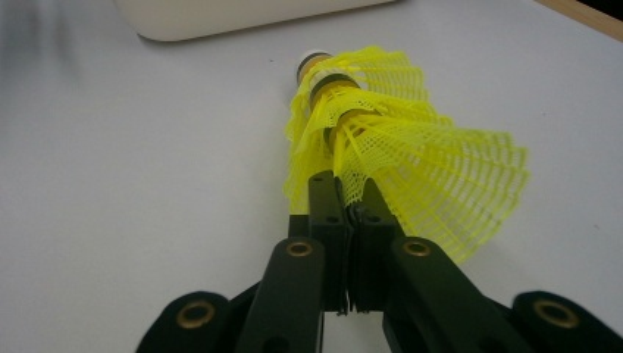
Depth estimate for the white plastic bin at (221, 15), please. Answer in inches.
around 8.4 in
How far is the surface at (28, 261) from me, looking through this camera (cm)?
around 12.4 cm
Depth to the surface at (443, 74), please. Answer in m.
around 0.215 m
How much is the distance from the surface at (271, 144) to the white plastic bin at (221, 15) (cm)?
around 10.9 cm
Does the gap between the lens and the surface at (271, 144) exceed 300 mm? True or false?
false
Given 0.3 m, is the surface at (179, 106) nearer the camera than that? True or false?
true
